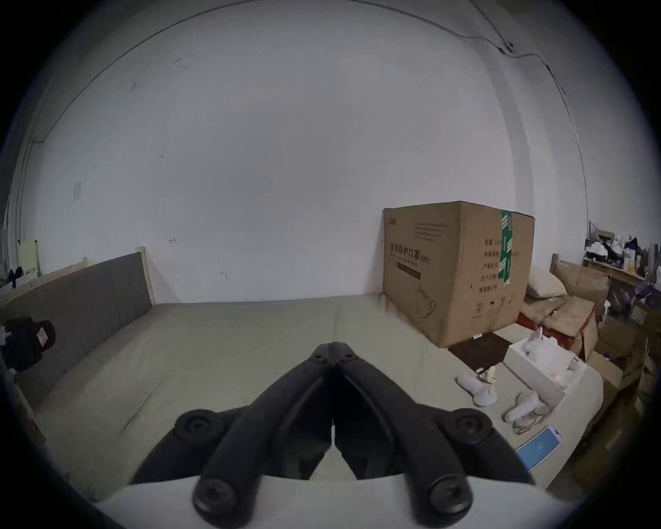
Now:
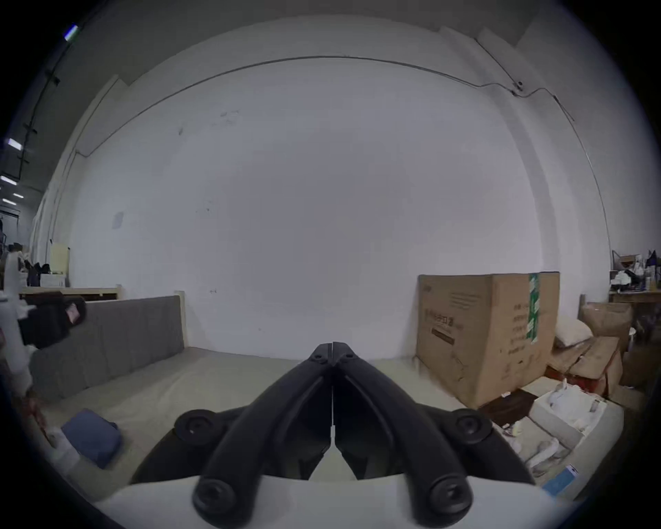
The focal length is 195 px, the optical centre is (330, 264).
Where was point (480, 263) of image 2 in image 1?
[449, 202]
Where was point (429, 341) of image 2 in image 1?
[395, 276]
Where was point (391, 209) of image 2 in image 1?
[355, 141]
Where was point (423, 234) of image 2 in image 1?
[389, 168]
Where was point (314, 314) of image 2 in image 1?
[275, 251]
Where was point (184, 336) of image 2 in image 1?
[150, 293]
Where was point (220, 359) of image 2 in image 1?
[186, 310]
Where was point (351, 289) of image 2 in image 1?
[312, 223]
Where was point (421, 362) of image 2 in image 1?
[388, 298]
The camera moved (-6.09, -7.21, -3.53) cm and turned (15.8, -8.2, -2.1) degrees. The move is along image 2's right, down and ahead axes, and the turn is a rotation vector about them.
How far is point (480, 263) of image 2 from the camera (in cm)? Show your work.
In image 1: (449, 202)
Lens distortion: too large to triangulate
Depth by eye ≈ 110.3 cm
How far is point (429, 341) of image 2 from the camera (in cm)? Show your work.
In image 1: (395, 276)
Lens distortion: too large to triangulate
Depth by eye ≈ 90.3 cm
